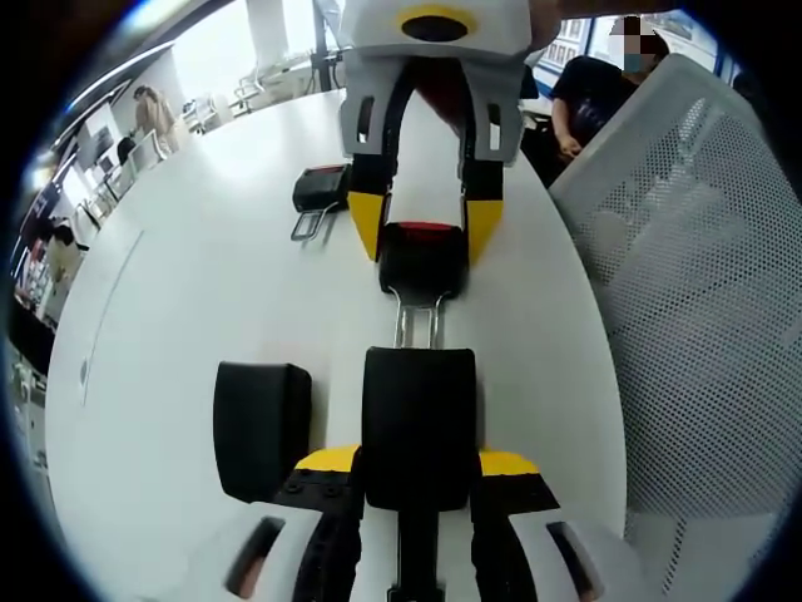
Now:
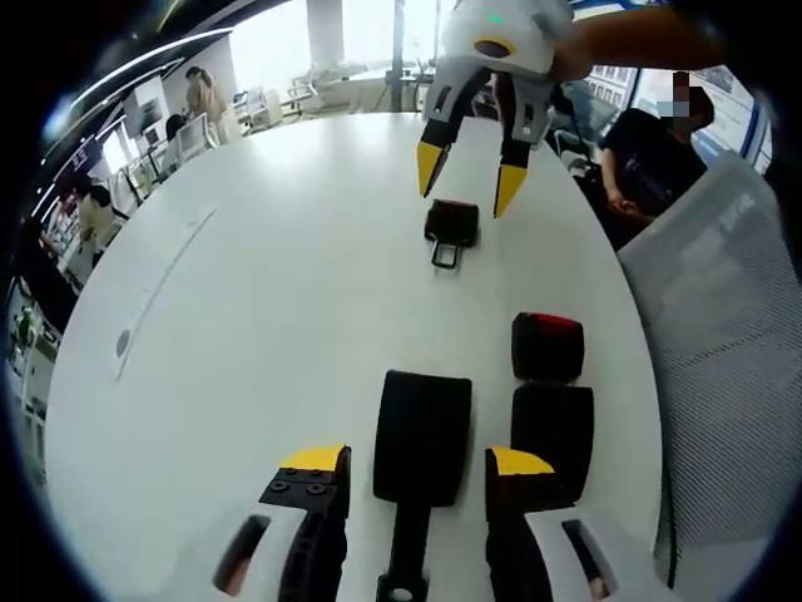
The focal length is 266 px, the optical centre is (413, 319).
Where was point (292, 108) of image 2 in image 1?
[241, 108]
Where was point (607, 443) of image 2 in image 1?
[536, 433]
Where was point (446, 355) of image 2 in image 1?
[300, 332]
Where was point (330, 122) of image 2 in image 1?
[253, 115]
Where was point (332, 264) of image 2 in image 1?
[213, 255]
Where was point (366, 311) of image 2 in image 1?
[231, 297]
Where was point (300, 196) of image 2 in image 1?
[203, 195]
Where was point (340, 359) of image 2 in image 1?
[207, 350]
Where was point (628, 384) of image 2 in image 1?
[569, 346]
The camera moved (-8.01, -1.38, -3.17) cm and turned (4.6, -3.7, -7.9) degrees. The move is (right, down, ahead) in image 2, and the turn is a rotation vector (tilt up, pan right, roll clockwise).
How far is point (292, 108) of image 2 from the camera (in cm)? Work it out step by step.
Match in image 1: (241, 108)
Lens distortion: too large to triangulate
Depth ≈ 277.1 cm
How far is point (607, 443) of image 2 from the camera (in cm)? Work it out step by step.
Match in image 1: (536, 433)
Lens distortion: too large to triangulate
Depth ≈ 14.1 cm
